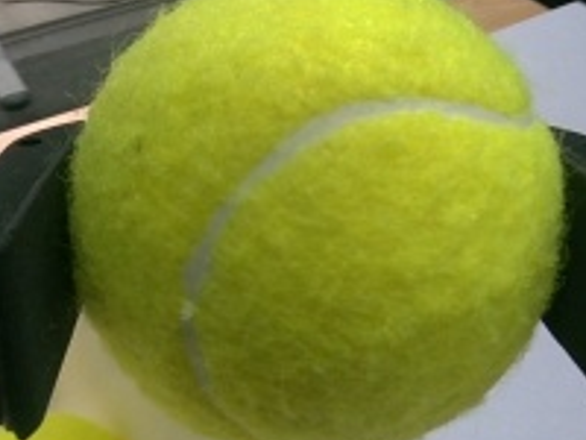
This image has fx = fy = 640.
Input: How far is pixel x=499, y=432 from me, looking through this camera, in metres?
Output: 0.317 m
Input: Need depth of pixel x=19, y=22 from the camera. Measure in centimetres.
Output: 178.0 cm
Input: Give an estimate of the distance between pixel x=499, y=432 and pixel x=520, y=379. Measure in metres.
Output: 0.036 m
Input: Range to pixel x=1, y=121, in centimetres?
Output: 146.6 cm
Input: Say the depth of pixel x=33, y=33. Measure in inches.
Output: 69.0 in
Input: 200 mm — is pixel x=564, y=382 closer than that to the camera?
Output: no
